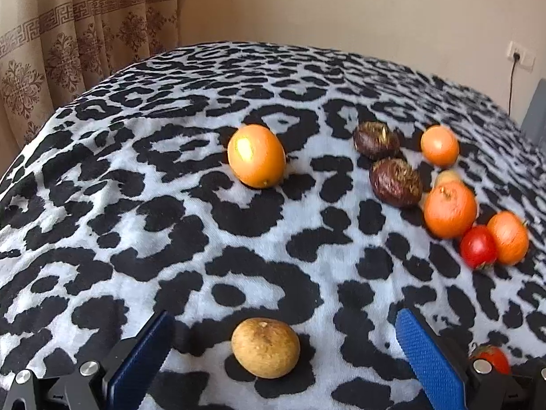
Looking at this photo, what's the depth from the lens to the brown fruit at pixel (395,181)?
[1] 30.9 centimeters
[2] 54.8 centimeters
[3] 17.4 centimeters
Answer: 3
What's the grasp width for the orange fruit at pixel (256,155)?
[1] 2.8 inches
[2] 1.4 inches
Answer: 2
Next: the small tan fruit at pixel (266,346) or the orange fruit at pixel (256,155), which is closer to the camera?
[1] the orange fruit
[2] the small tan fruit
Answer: 2
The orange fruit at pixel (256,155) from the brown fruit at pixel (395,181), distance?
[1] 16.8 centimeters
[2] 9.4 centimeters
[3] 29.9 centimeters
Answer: 2
